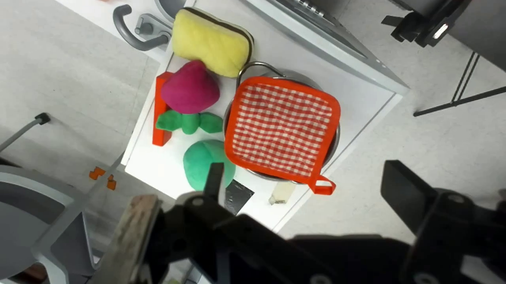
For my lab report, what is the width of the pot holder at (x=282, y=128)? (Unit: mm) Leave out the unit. 115
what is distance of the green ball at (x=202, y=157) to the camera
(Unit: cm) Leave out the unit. 34.5
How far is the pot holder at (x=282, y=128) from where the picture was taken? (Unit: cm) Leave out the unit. 30.4
